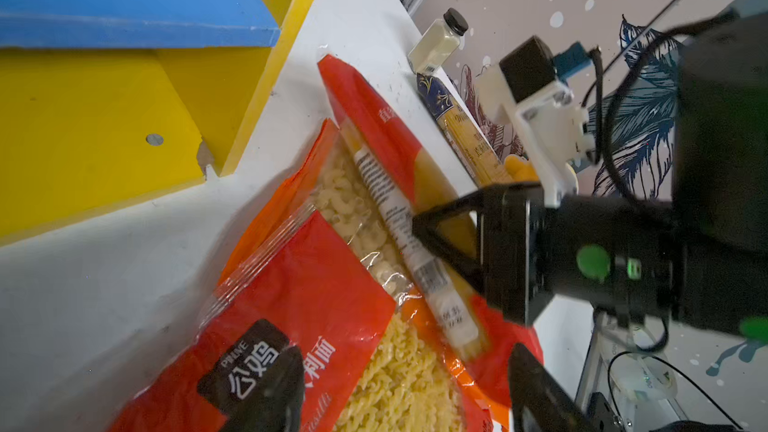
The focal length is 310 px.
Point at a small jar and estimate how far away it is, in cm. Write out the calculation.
Position in the image: (441, 40)
Opposite edges: (425, 32), (450, 54)
Span in the image = sqrt((450 - 425)**2 + (54 - 32)**2) = 33 px
True span ~ 5.3 cm
Depth = focal length * true span / span in the image = 310 * 5.3 / 33 = 49.8 cm
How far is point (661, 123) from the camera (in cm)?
48.4
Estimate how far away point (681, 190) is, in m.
0.12
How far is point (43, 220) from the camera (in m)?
0.17
